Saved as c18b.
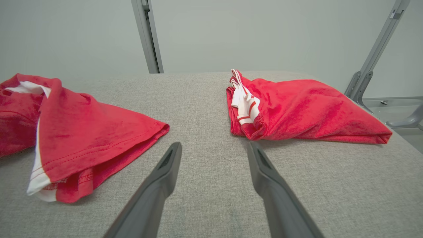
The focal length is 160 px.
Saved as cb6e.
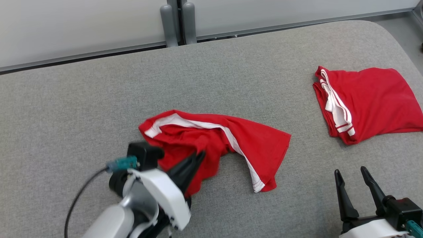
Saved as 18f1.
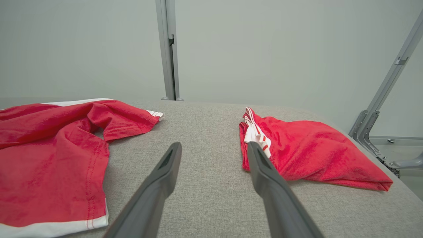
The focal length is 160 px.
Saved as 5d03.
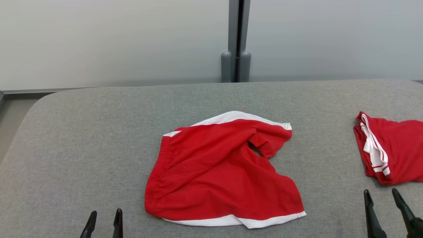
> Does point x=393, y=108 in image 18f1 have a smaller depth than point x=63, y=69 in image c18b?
no
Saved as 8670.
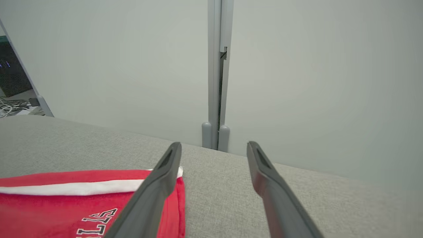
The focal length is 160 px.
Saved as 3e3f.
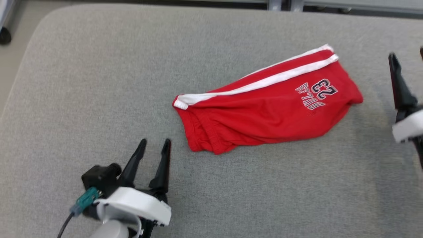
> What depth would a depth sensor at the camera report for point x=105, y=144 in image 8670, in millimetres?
approximately 340 millimeters
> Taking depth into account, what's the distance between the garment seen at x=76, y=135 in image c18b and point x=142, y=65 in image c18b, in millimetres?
approximately 645 millimeters
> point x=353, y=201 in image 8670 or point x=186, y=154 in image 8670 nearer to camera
point x=353, y=201 in image 8670
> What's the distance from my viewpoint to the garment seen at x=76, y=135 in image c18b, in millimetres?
approximately 161 millimeters
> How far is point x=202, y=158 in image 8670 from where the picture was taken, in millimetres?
approximately 294 millimeters
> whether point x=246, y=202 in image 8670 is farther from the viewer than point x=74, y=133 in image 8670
no
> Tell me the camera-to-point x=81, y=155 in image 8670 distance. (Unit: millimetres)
approximately 301 millimeters
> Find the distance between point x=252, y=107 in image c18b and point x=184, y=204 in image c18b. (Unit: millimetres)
approximately 119 millimeters
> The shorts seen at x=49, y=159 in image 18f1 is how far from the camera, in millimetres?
approximately 205 millimeters
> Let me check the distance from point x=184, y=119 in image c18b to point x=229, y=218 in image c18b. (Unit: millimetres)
approximately 147 millimeters
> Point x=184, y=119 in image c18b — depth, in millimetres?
approximately 237 millimeters
